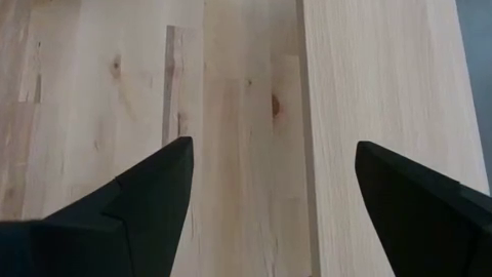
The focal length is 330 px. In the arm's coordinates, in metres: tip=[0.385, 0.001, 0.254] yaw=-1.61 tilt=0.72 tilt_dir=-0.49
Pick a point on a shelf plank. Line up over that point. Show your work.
Shelf plank: pixel (378, 64)
Where the gripper would land: (165, 180)
Gap right in the picture ≈ 0.159 m
Gap up in the picture ≈ 0.097 m
Picture right, in the arm's axes = (cos(yaw), sin(yaw)) = (cos(-1.61), sin(-1.61)) = (-0.039, -0.999)
Picture up, in the arm's axes = (-sin(yaw), cos(yaw)) = (0.999, -0.039)
Move = gap right × picture right + gap up × picture up = 0.159 × (-0.039, -0.999) + 0.097 × (0.999, -0.039) = (0.091, -0.163) m
New position = tip + move = (0.385, 0.001) + (0.091, -0.163) = (0.476, -0.162) m
Distance to move = √(0.091² + (-0.163)²) = 0.187 m
Lined up to begin with (within 0.02 m)? 0.187 ≥ 0.02, so no
